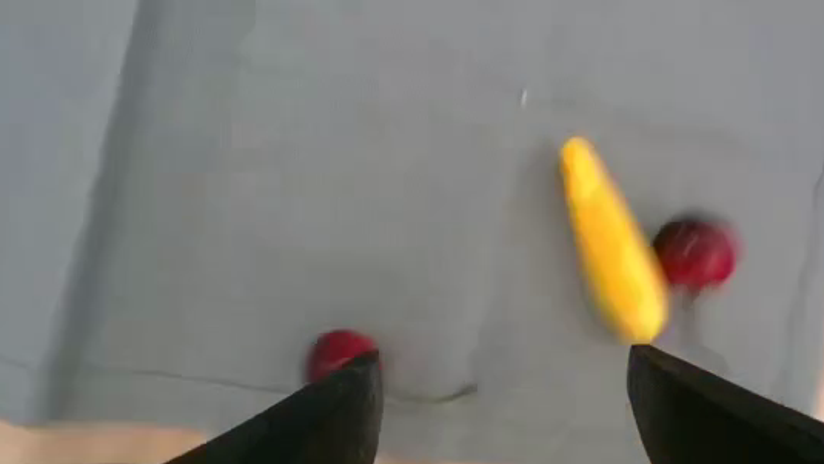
In the end effector's own frame, reaching the yellow banana-shaped toy takes a move of 1.5 in to the right, 0.3 in up and 1.8 in forward.
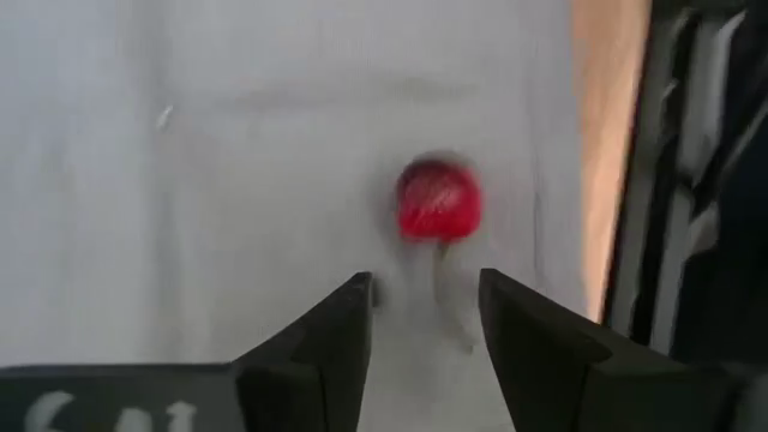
In the end effector's own frame, reaching the red cherry takes a move of 0.1 in to the right, 1.1 in up and 0.2 in forward.
